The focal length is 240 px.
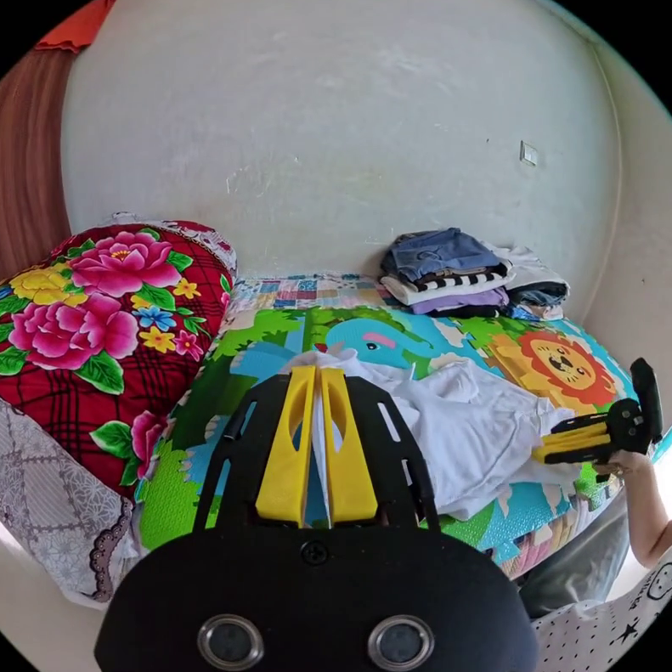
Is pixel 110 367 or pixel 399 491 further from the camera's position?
pixel 110 367

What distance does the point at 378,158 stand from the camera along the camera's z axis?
0.712 meters

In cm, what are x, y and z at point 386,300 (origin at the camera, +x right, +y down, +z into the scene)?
(16.6, -12.0, 78.7)

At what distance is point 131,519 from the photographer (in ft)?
0.610

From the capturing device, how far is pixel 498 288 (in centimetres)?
70.4

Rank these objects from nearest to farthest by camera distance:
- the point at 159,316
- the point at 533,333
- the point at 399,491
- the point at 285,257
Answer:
the point at 399,491, the point at 159,316, the point at 533,333, the point at 285,257

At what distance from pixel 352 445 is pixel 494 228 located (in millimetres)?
1156

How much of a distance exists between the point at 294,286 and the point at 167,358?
1.891 feet

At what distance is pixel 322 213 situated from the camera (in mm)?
808

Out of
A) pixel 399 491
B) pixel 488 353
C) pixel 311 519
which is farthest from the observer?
pixel 488 353

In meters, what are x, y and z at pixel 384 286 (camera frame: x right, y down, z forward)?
(0.182, -0.187, 0.891)

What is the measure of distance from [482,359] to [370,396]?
1.766 ft

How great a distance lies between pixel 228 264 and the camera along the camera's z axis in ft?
2.335

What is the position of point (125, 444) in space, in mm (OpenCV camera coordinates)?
(-261, 127, 203)

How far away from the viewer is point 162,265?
487 millimetres

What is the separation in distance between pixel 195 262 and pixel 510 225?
47.61 inches

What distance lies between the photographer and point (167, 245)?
1.719 ft

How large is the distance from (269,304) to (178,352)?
397 millimetres

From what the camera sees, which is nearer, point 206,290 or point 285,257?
point 206,290

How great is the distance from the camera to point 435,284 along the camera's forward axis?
26.46 inches

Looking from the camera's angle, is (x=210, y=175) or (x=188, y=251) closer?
(x=188, y=251)

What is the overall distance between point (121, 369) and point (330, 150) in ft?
2.779

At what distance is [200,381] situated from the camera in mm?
412
